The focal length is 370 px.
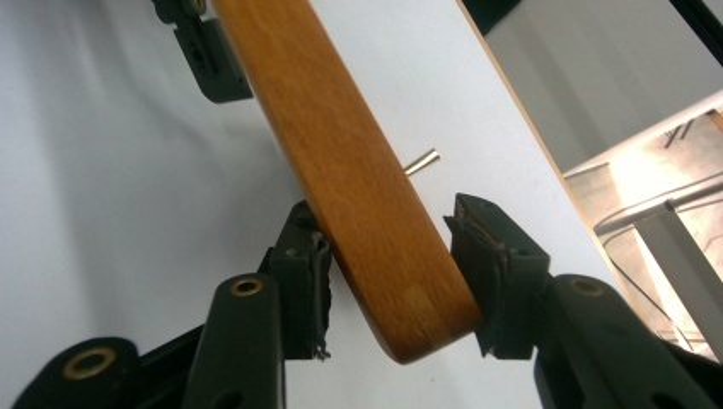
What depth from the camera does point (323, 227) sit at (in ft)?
0.29

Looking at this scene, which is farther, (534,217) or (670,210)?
(670,210)

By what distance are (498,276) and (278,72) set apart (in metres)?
0.07

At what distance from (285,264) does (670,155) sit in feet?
13.99

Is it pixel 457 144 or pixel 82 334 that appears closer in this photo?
pixel 82 334

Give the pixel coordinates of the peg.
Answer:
[422, 161]

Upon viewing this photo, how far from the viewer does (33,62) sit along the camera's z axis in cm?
17.9

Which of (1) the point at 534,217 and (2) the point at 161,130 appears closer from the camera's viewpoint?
(2) the point at 161,130

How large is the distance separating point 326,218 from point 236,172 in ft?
0.48

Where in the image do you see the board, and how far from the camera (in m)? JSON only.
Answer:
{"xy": [341, 154], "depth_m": 0.088}

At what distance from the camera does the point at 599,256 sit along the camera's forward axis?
1.330 feet

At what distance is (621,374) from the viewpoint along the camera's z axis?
50 mm

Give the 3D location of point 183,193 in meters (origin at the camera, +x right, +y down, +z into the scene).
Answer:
(-0.092, -0.006, 0.192)

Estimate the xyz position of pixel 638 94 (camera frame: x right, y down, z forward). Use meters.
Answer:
(1.076, -0.425, 1.425)

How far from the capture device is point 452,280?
83 millimetres

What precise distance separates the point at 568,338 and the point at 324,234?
0.05 metres

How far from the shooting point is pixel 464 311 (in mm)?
82

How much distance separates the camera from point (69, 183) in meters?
0.17

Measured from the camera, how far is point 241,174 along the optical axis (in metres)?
0.21
